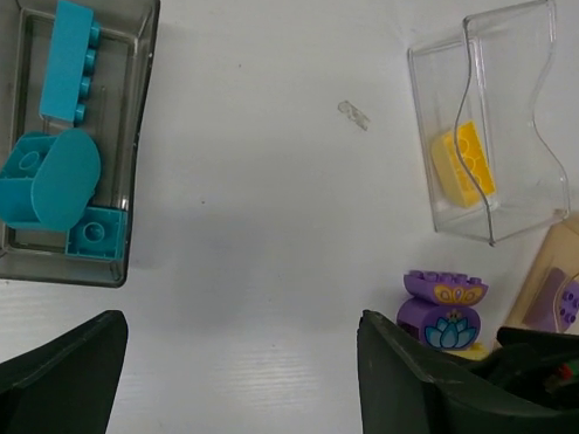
Prompt: Picture-wise, does getting the small teal brick at pixel (x=75, y=39) to the dark grey container at pixel (x=5, y=253) require moving it down or up?
Response: Down

Prompt: gripper too close to the dark grey container at pixel (x=5, y=253). which way should it move sideways, left or right?
Response: Right

Prompt: answer left or right: which way must the small teal brick at pixel (x=75, y=39) move to be horizontally centred in the image?
Response: Right

